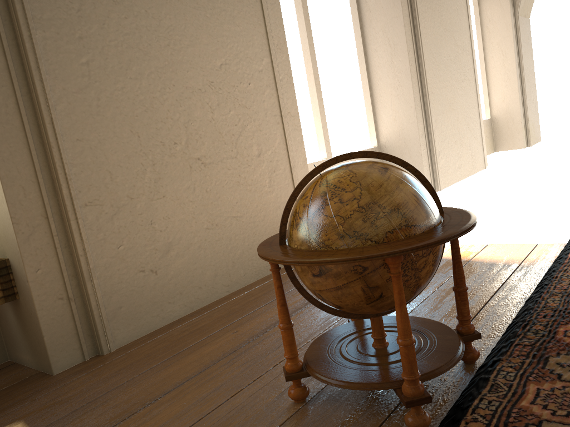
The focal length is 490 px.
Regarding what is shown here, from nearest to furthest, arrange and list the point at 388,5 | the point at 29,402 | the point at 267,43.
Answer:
the point at 29,402 → the point at 267,43 → the point at 388,5

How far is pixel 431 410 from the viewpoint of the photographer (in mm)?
2698

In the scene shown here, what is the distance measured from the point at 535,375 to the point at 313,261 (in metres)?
1.50

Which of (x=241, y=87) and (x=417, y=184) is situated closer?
(x=417, y=184)

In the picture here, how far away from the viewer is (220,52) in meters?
5.64

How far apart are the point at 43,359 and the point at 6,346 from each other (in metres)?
0.76

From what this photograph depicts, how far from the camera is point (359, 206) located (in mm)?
2538

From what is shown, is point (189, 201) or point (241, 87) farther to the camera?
point (241, 87)

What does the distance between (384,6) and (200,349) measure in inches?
320

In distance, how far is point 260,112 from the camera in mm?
6129

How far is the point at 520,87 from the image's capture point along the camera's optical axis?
15.9 m

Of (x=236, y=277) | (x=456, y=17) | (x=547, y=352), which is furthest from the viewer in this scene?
(x=456, y=17)

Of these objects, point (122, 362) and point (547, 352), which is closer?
point (547, 352)

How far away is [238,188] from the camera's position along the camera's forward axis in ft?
19.0

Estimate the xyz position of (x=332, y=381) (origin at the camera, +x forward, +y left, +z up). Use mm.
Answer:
(2743, -261, -881)

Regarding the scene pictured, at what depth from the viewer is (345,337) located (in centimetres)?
328

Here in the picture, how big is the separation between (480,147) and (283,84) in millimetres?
7624

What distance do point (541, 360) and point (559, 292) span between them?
1177 millimetres

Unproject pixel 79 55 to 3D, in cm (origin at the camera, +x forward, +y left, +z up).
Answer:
(434, 181, 147)

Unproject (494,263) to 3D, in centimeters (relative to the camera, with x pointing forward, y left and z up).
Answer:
(498, -211, -41)

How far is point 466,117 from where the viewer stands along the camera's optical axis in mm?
11744

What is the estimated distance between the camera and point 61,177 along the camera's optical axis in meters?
4.18

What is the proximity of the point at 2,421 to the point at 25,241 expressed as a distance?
1368 mm
